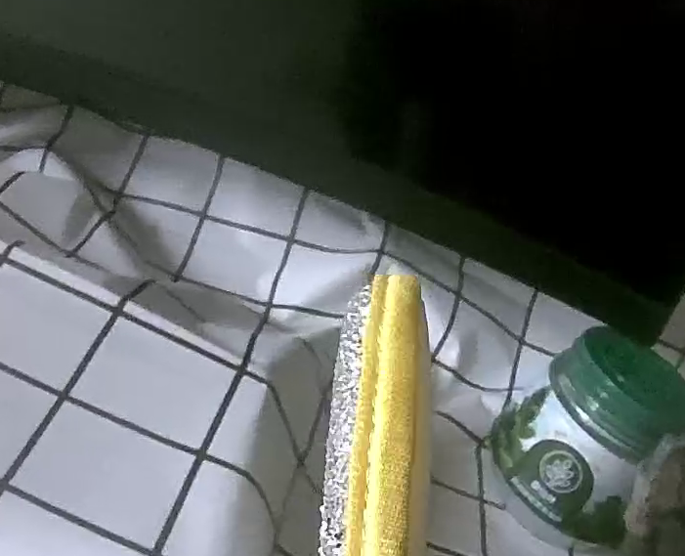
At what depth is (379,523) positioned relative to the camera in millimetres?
91

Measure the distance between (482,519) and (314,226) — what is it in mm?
169

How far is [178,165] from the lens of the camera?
38.6 centimetres

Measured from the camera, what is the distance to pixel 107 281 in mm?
258

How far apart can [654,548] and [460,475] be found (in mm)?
95

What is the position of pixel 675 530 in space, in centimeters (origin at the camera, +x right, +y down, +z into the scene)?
(13.9, 9.9, 26.7)

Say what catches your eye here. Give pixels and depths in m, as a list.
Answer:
- yellow sponge [376, 516]: 0.091 m

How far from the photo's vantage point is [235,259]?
372 millimetres

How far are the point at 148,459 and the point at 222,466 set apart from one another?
0.023 meters

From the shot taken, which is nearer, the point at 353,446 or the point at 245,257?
the point at 353,446

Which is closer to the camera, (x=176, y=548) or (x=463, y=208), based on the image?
(x=176, y=548)

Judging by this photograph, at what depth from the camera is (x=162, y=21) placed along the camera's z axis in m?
0.286

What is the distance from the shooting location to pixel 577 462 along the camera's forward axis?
0.282 metres

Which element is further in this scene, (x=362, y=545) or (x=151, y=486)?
(x=151, y=486)

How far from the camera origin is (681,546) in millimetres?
266

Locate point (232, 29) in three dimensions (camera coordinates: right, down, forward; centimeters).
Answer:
(-4.4, -10.3, 28.6)

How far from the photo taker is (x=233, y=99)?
0.973 feet
